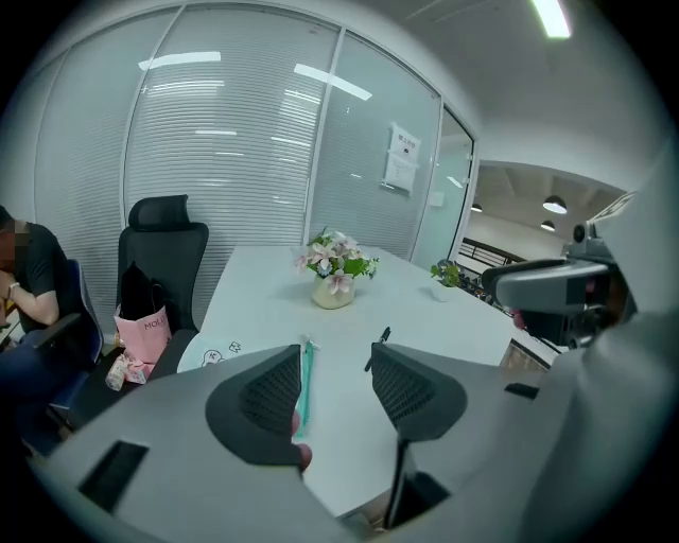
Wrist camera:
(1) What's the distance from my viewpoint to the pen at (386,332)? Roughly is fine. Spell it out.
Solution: Three hundred fifty-three millimetres
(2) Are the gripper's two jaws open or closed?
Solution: The gripper's jaws are open.
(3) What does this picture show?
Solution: A wide-angle view from a gripper over a white table in an office, with a pot of flowers and a black pen on it, an office chair holding bags to the left, a seated person at the far left, and glass partitions behind.
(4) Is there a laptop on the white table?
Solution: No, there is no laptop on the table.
